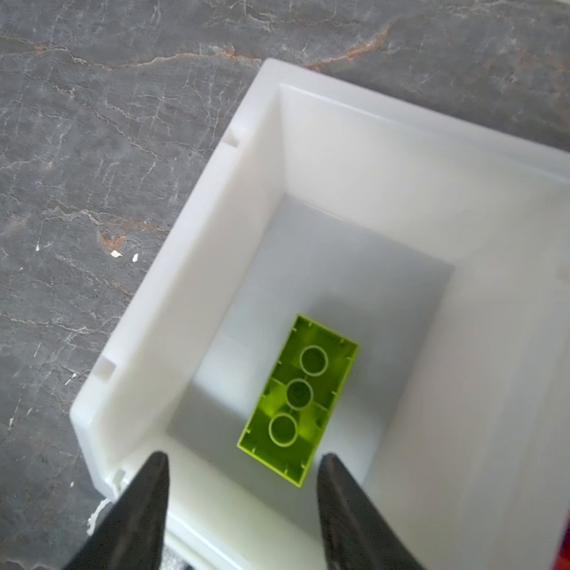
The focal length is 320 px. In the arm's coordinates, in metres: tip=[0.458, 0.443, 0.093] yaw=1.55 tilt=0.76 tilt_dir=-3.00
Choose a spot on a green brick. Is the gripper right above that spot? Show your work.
Green brick: at (298, 396)
Going straight down, the gripper lands at: (261, 437)
Offset right in the picture: about 0.017 m
Offset up in the picture: about 0.017 m
Picture right, in the arm's axes = (cos(yaw), sin(yaw)) = (cos(1.55), sin(1.55)) = (0.021, 1.000)
Picture up, in the arm's axes = (-sin(yaw), cos(yaw)) = (-1.000, 0.021)
Move = offset right * picture right + offset up * picture up = 0.017 * (0.021, 1.000) + 0.017 * (-1.000, 0.021) = (-0.017, 0.017) m
New position = tip + move = (0.458, 0.443) + (-0.017, 0.017) = (0.441, 0.460) m
Length of the move = sqrt((-0.017)^2 + 0.017^2) = 0.024 m
Lined up (within 0.02 m)? 0.024 >= 0.02, so no
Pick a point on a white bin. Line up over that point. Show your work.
White bin: at (184, 247)
Going straight down, the gripper lands at: (261, 437)
Offset right in the picture: about -0.021 m
Offset up in the picture: about 0.066 m
Picture right, in the arm's axes = (cos(yaw), sin(yaw)) = (cos(1.55), sin(1.55)) = (0.021, 1.000)
Picture up, in the arm's axes = (-sin(yaw), cos(yaw)) = (-1.000, 0.021)
Move = offset right * picture right + offset up * picture up = -0.021 * (0.021, 1.000) + 0.066 * (-1.000, 0.021) = (-0.066, -0.020) m
New position = tip + move = (0.458, 0.443) + (-0.066, -0.020) = (0.392, 0.423) m
Length of the move = sqrt((-0.066)^2 + (-0.020)^2) = 0.069 m
Already lined up (within 0.02 m)? 0.069 >= 0.02, so no
